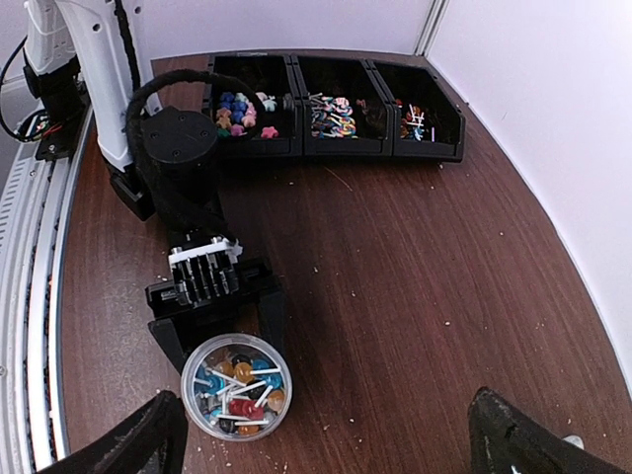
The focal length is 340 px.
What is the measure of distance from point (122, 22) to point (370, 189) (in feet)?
1.126

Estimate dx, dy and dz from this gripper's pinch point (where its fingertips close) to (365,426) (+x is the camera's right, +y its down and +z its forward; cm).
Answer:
(4.0, 12.4, 18.5)

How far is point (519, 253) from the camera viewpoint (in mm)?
424

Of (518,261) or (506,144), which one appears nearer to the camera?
(518,261)

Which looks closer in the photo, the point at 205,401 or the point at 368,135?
the point at 205,401

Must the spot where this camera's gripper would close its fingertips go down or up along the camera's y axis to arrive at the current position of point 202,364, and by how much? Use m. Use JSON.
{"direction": "down", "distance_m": 0.032}

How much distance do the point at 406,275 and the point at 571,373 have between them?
27.6cm

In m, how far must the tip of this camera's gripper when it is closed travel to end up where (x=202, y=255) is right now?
0.132

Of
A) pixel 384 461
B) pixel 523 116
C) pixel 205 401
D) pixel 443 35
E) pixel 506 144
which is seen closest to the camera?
pixel 205 401

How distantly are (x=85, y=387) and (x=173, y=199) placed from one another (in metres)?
0.211

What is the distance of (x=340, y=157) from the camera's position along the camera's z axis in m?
0.421

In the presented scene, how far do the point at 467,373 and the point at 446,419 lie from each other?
56 millimetres

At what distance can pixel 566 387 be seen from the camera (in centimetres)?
32.0

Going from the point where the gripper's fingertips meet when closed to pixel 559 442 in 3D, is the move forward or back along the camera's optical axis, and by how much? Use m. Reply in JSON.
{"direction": "back", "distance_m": 0.039}

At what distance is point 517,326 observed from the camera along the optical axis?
360 millimetres

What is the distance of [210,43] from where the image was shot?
0.594 metres

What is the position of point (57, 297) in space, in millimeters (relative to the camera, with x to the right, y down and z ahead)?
(-286, 68, 282)

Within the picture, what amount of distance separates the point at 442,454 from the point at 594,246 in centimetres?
40.5

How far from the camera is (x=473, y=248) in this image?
412 mm

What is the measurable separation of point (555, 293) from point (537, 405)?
170 millimetres

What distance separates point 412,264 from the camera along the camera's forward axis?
382 millimetres

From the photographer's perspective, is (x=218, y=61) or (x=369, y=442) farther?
(x=218, y=61)

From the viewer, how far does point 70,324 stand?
10.70 inches

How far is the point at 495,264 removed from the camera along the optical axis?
1.328 ft

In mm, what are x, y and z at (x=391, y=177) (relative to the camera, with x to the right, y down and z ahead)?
(98, -80, 454)

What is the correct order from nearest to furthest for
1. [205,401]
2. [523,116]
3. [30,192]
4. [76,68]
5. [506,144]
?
[205,401], [30,192], [76,68], [523,116], [506,144]

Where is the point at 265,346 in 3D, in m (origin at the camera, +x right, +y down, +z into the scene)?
(-0.035, 0.070, 0.201)
